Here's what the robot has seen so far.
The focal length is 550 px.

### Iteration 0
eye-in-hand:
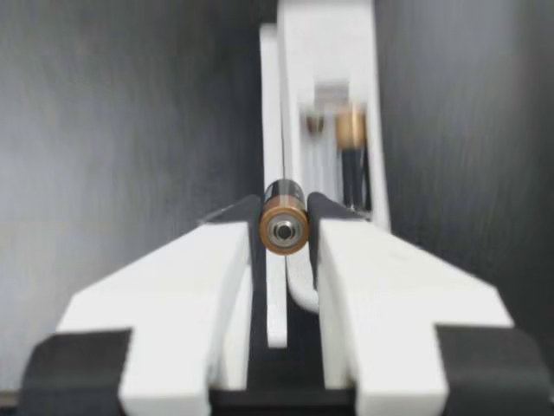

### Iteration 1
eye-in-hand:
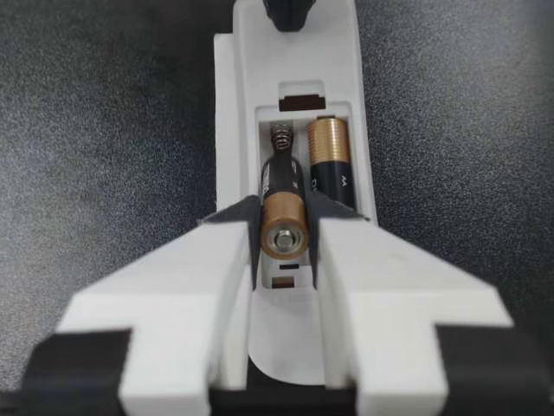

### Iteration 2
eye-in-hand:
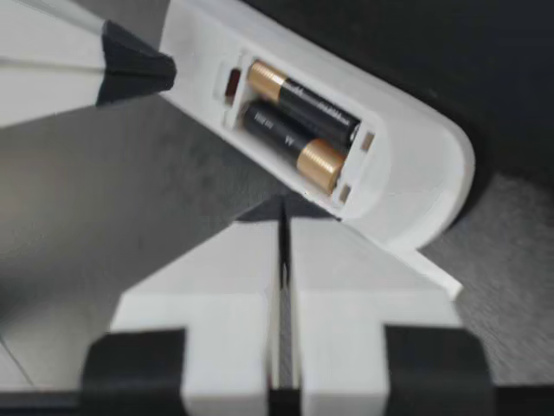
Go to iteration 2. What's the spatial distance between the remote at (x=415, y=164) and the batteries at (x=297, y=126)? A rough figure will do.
Approximately 2 inches.
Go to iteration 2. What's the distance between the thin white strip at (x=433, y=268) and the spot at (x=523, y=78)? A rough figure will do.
Approximately 3 inches.
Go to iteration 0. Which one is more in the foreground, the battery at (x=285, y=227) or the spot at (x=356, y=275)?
The spot at (x=356, y=275).
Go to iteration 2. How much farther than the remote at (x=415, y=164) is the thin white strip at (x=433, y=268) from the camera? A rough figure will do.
Approximately 1 inch.
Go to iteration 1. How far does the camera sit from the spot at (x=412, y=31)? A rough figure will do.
Approximately 9 inches.
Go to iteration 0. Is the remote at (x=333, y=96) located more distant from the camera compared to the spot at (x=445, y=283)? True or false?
True.
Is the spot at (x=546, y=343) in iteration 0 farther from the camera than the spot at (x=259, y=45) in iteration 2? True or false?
True.
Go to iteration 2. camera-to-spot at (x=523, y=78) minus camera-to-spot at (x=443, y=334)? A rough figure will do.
Approximately 4 inches.
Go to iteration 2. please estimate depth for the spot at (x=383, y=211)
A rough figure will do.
Approximately 7 inches.
